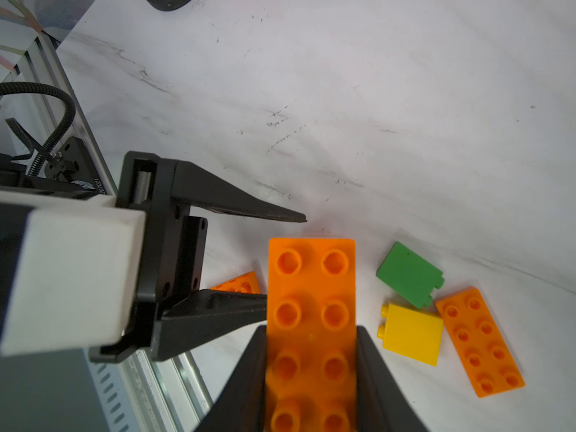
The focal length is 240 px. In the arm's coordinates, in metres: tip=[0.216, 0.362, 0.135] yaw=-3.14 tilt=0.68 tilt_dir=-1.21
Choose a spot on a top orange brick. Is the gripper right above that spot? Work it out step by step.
Top orange brick: at (311, 284)
Spot straight below the gripper: (311, 344)
Offset right in the picture ≈ 0.004 m
Offset up in the picture ≈ 0.024 m
Picture right, in the arm's axes = (cos(yaw), sin(yaw)) = (cos(-3.14), sin(-3.14)) = (-1.000, -0.002)
Picture up, in the arm's axes = (-sin(yaw), cos(yaw)) = (0.002, -1.000)
Move = offset right × picture right + offset up × picture up = 0.004 × (-1.000, -0.002) + 0.024 × (0.002, -1.000) = (-0.004, -0.024) m
Target = tip + move = (0.216, 0.362) + (-0.004, -0.024) = (0.212, 0.338) m
Distance to move = √((-0.004)² + (-0.024)²) = 0.024 m
Lined up (within 0.02 m)? 0.024 ≥ 0.02, so no
